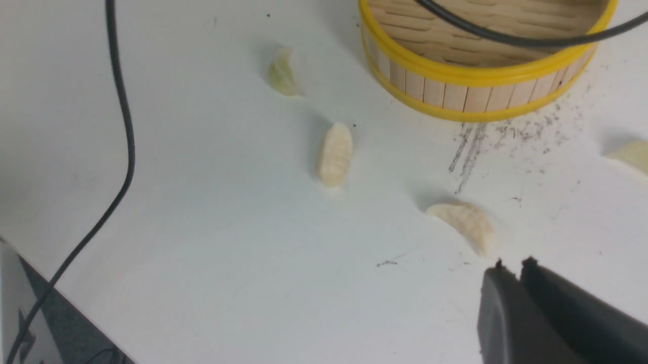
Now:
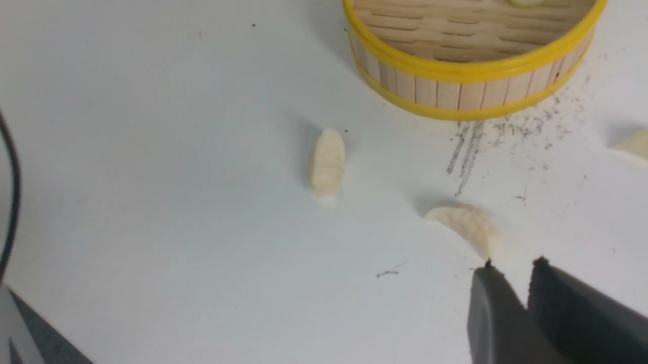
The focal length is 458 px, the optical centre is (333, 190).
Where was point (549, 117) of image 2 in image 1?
[548, 123]
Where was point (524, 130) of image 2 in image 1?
[525, 134]
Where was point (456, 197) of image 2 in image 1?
[456, 195]
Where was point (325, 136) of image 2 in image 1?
[334, 130]
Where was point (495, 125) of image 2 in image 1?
[497, 128]
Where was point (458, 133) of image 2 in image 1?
[462, 134]
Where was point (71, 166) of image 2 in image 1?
[86, 144]
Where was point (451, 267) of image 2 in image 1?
[448, 261]
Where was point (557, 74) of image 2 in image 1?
[559, 82]
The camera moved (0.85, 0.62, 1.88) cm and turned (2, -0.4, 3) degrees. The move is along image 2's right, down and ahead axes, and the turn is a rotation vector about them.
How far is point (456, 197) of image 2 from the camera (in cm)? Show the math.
Same point in image 1: (456, 195)
Lens distortion: small
Without the rotation = (456, 195) rotated by (-2, 0.4, -3) degrees = (460, 204)
Parallax in y = 204 - 197 = 7 px, too small to triangulate
Estimated depth ≈ 37.6 cm
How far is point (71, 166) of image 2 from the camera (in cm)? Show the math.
Same point in image 1: (86, 144)
Lens distortion: small
Without the rotation = (86, 144) rotated by (-2, 0.4, -3) degrees = (89, 173)
Parallax in x = 89 - 71 = 18 px
Pixels from centre = 89 - 333 = -244 px
Depth = (focal length · move right - pixels from centre · move ahead) / parallax = (458 · 0.85 - (-244) · 1.88) / 18 = (389.3 - (-458.72)) / 18 = 848.02 / 18 = 47.1 cm
